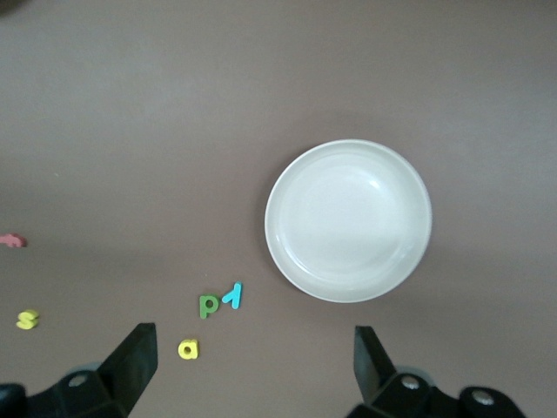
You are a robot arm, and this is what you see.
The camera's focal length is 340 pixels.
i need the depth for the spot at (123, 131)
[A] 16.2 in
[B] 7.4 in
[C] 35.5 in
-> A
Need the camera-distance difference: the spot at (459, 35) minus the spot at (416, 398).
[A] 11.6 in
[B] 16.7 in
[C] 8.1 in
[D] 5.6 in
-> A
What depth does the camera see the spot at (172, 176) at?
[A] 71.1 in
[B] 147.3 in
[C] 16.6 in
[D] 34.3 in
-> C
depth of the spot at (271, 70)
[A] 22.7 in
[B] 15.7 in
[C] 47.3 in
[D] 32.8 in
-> B
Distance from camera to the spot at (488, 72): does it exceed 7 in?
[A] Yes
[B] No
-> A
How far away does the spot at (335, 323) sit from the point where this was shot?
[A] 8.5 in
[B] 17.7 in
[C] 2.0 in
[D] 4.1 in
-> B
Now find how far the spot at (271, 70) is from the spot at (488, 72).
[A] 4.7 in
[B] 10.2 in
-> B
